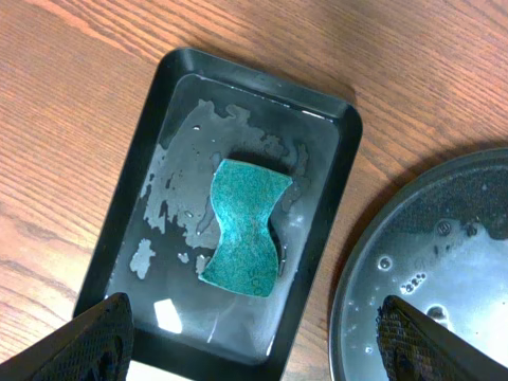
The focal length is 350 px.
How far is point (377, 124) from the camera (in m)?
0.340
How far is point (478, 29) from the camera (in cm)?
34.5
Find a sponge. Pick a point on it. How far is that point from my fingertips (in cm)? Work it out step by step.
Where the fingertips would meet: at (251, 312), depth ≈ 9.5 cm
Sponge: at (249, 186), depth ≈ 30.4 cm
Ahead = object depth − fingertip depth = 30.4 − 9.5 = 20.9 cm
Right of the fingertips ≈ -0.4 cm
Down from the fingertips ≈ -3.7 cm
Distance = √(ahead² + right² + down²) = √(20.9² + (-0.4)² + (-3.7)²) = 21.2 cm
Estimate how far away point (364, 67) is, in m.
0.341
